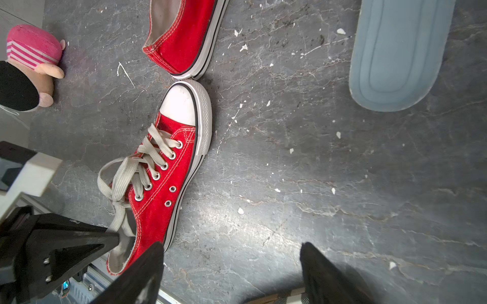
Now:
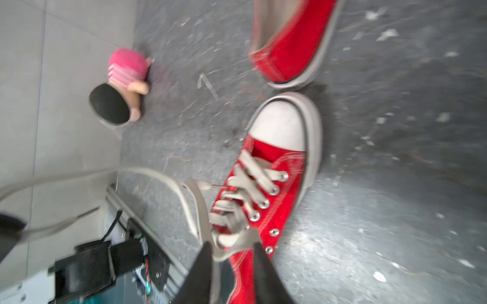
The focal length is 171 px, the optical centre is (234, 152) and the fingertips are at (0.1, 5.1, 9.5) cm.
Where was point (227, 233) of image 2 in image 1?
[132, 189]
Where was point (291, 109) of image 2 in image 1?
[186, 92]
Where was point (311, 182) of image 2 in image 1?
[203, 152]
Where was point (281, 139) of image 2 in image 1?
[179, 115]
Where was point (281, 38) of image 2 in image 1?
[166, 37]
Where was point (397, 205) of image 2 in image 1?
[248, 161]
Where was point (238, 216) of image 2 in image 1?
[142, 176]
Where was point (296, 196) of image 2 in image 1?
[190, 161]
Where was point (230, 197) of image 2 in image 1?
[137, 161]
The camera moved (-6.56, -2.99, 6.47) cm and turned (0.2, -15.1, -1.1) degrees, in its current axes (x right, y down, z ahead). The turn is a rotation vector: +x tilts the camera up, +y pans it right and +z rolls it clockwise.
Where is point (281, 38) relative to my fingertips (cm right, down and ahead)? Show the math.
Match in image 1: (166, 37)
Lens distortion: small
Corrected for the turn = (166, 37) rotated by (-0.2, 15.1, 1.1) degrees = (216, 44)
Shift in x = 216 − 281 = -65 px
Pixels from centre = 216 − 234 = -18 px
Depth = (focal length × move right − pixels from centre × move ahead) ÷ shift = (171 × (-6.56) − (-18) × 6.47) ÷ (-65) = (-1121.76 − (-116.46)) ÷ (-65) = -1005.3 ÷ (-65) = 15.5 cm
Right of the camera ≈ 4.3 cm
Down from the camera ≈ -9.7 cm
From the fingertips = (right, down, depth) − fingertips = (4.3, -9.7, 15.5) − (0.1, 5.1, 9.5) = (4.2, -14.8, 6.0) cm
Is that point where the fingertips would close? no
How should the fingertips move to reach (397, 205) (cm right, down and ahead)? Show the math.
Match in image 1: (248, 161)
Lens distortion: small
Corrected for the turn = (248, 161) rotated by (-0.2, 15.1, 1.1) degrees = (295, 163)
Shift in x = 295 − 397 = -102 px
Pixels from centre = 295 − 234 = 61 px
Depth = (focal length × move right − pixels from centre × move ahead) ÷ shift = (171 × (-6.56) − 61 × 6.47) ÷ (-102) = (-1121.76 − 394.67) ÷ (-102) = -1516.43 ÷ (-102) = 14.9 cm
Right of the camera ≈ 14.2 cm
Down from the camera ≈ 4.3 cm
From the fingertips = (right, down, depth) − fingertips = (14.2, 4.3, 14.9) − (0.1, 5.1, 9.5) = (14.1, -0.8, 5.4) cm
Is that point where the fingertips would close? no
